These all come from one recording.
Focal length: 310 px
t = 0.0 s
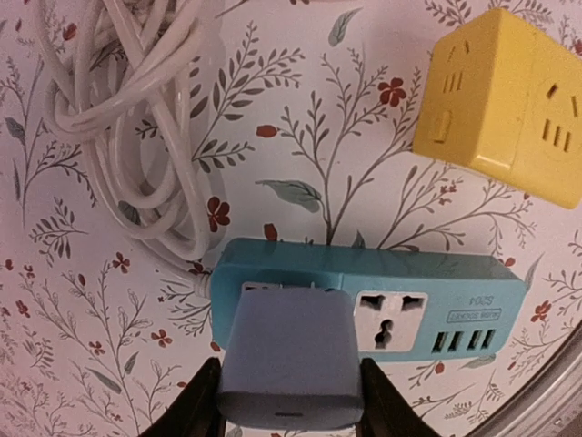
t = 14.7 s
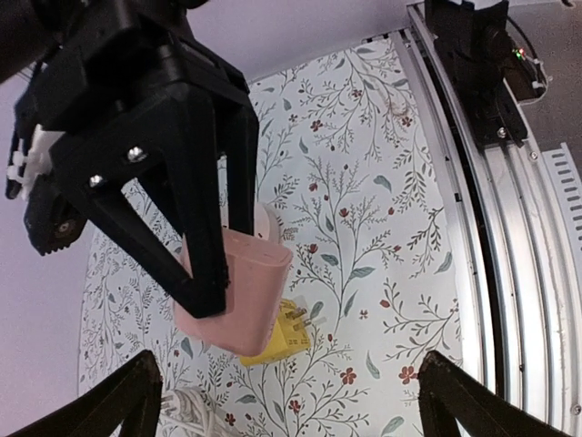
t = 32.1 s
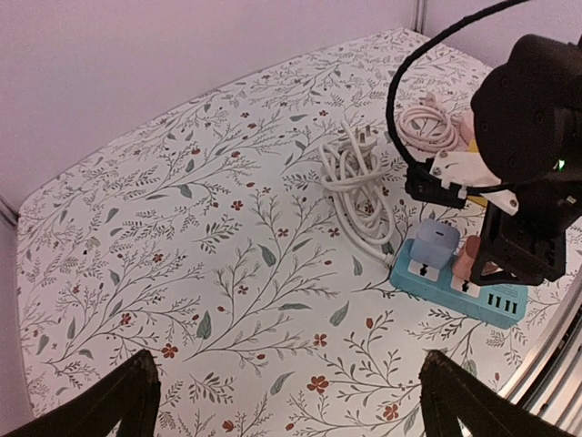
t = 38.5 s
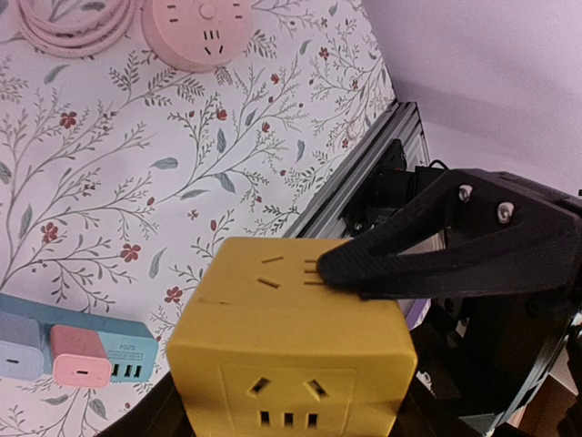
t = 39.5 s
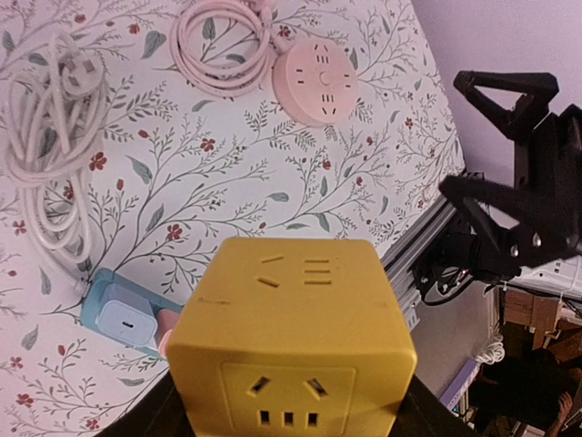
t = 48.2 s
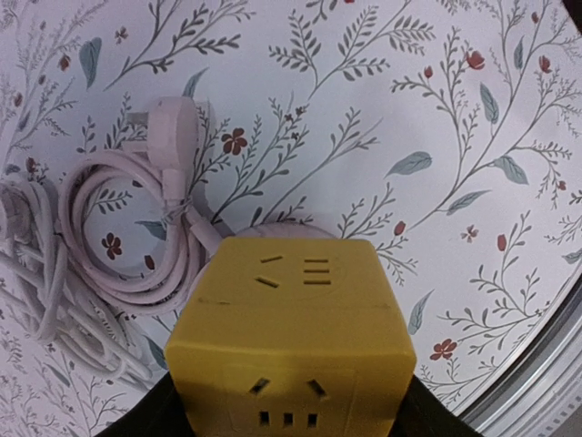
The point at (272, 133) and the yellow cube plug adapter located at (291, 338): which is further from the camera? point at (272, 133)
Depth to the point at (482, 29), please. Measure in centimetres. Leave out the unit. 13.3
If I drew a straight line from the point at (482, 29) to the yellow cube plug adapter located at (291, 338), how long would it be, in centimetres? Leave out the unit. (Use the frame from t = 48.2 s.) 18.7
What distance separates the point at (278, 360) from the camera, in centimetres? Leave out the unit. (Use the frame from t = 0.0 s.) 8.2
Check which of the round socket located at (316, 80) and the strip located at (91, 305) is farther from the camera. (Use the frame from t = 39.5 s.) round socket
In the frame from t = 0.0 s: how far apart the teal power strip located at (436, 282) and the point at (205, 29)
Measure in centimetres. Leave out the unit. 16.0
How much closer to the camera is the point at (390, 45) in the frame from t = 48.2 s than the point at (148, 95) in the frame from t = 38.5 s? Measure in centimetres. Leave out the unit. 9.0
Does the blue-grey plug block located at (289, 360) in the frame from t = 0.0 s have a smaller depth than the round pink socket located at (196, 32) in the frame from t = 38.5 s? yes
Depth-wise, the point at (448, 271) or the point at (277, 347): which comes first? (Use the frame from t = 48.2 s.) point at (277, 347)
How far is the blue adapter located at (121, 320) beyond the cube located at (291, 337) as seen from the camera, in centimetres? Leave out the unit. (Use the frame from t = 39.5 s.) 12.4
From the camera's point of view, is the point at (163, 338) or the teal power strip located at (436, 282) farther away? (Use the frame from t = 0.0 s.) point at (163, 338)
